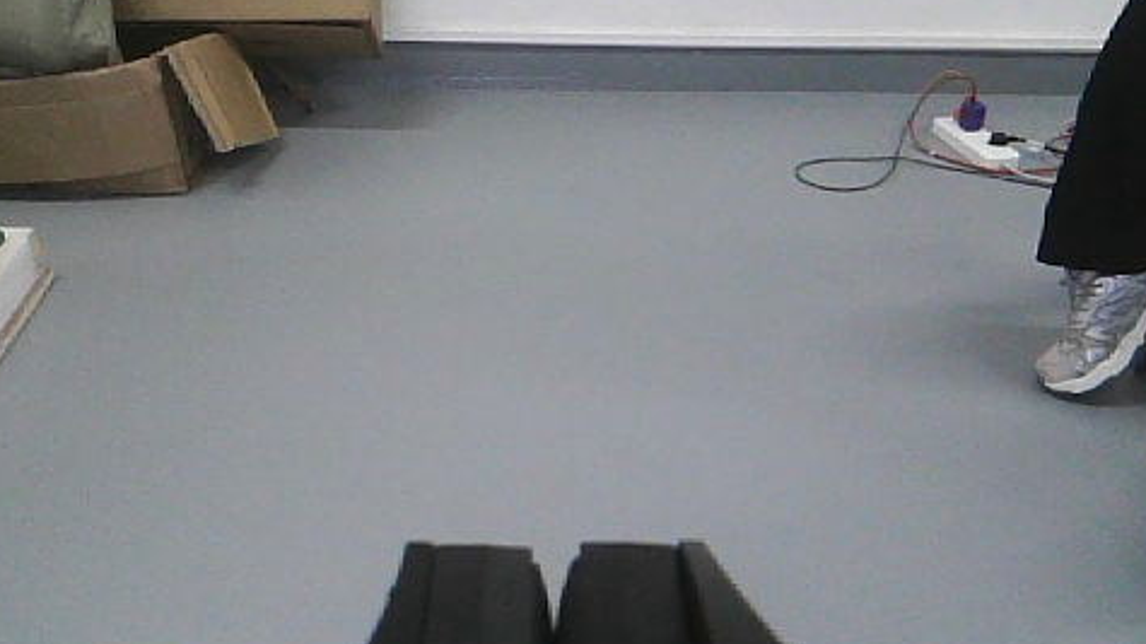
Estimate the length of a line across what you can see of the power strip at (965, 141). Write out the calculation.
Real size ≈ 19.2 cm
Edges: (932, 129), (1018, 160)
Apparent size = √((1018 − 932)² + (160 − 129)²) = 91 px
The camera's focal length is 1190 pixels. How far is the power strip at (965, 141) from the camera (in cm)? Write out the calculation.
Distance from the camera = focal length × real size ÷ apparent size = 1190 × 19.2 ÷ 91 = 251.1 cm
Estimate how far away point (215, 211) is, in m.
2.196
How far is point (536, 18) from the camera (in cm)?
266.2
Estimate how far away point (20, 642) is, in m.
1.305
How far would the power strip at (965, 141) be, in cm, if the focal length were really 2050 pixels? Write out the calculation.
Distance from the camera = focal length × real size ÷ apparent size = 2050 × 19.2 ÷ 91 = 432.5 cm
